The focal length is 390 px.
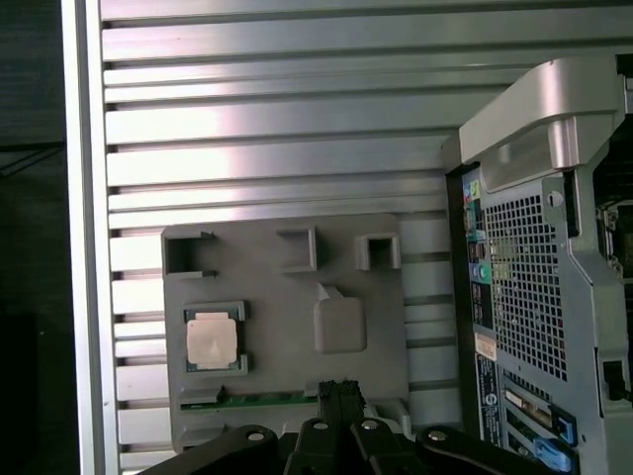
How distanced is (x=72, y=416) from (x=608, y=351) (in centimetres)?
140.0

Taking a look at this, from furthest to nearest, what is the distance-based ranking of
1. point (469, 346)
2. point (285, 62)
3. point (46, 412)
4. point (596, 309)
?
1. point (46, 412)
2. point (285, 62)
3. point (469, 346)
4. point (596, 309)

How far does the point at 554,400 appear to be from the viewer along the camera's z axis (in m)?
0.24

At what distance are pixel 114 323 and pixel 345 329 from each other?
0.25m

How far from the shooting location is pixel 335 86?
37.3cm

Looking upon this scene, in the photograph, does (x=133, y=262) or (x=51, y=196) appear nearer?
(x=133, y=262)

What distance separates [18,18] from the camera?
123.4 centimetres

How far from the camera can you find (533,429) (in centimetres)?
28.8

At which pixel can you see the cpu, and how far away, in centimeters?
[213,339], 34.2 centimeters

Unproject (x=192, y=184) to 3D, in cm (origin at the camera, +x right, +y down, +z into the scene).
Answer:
(-11.5, -5.3, 36.8)

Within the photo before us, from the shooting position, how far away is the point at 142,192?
0.37 m

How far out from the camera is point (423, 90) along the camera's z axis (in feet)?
1.23

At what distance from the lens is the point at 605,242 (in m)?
0.35

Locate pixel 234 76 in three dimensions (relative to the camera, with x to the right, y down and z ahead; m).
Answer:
(-0.076, -0.157, 0.372)

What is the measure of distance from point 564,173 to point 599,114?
0.109 ft

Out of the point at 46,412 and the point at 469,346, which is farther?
the point at 46,412

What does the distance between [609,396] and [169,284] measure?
0.33m

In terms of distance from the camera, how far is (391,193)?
37.0cm
